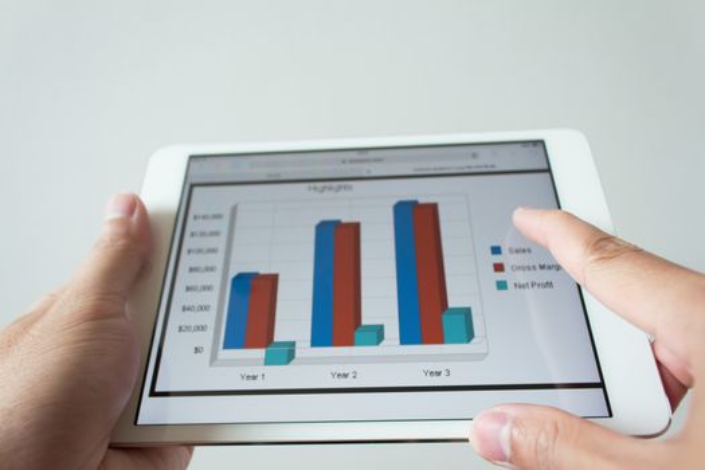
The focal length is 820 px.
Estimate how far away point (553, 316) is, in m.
0.309
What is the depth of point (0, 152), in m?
0.444
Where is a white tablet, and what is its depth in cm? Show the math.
Pixel: (371, 292)
Endpoints: (133, 300), (641, 332)
Apparent span = √((641 - 133)² + (332 - 300)²) = 509 px
True span ≈ 19.7 cm
Depth = focal length · true span / apparent span = 820 · 19.7 / 509 = 31.7 cm
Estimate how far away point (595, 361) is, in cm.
29.9
